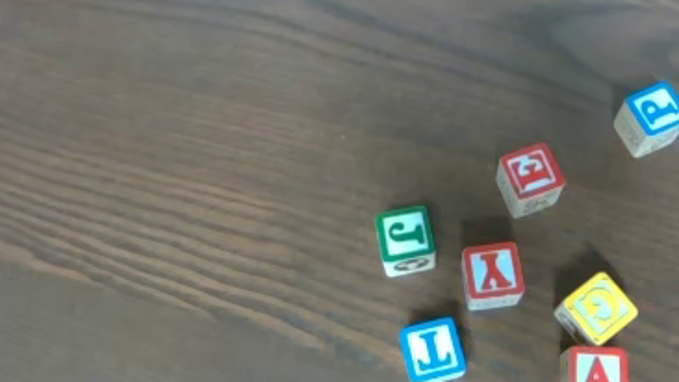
Please report the distance between the lens and point x=333, y=364. Measure in m.
=> Around 0.348m.
Please report the distance between the lens and point x=12, y=97. Measure in m.
=> Around 0.457m.
Find the real distance, not the image one, between point x=26, y=258 and point x=12, y=97. Measure in m.
=> Around 0.124m.
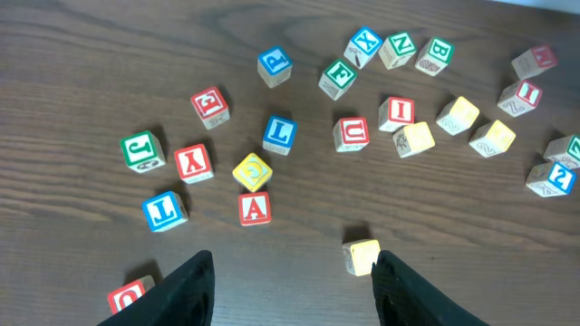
Please report the distance between the lens and point x=560, y=275. Measure in m.
=> Around 0.343m.
Please report the distance between the lens and point x=515, y=85. Measure in m.
=> Around 0.371m.
Find the real distance, not the image one, between point x=374, y=54 and point x=560, y=275. Measure in m.
=> Around 0.346m.
